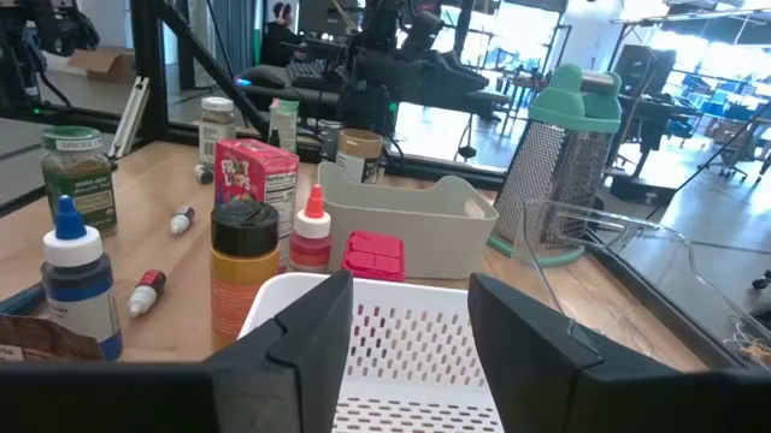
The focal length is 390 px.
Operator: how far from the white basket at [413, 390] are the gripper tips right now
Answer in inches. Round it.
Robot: 8
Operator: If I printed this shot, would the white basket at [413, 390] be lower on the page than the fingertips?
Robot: yes
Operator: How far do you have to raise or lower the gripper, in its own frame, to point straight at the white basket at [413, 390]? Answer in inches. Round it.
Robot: down 6
